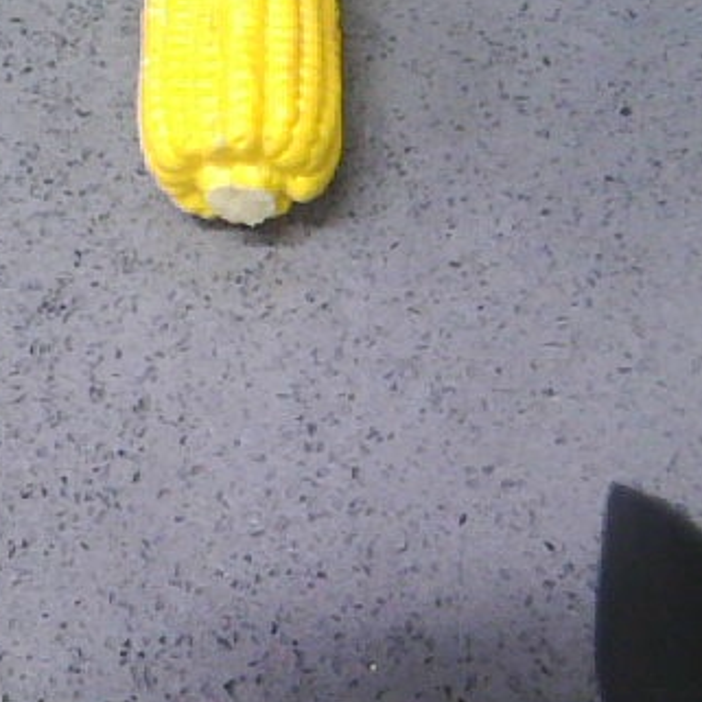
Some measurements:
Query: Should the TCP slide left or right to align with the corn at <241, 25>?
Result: left
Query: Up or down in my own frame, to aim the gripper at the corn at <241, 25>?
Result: up
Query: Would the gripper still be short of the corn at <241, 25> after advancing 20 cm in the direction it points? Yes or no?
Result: no
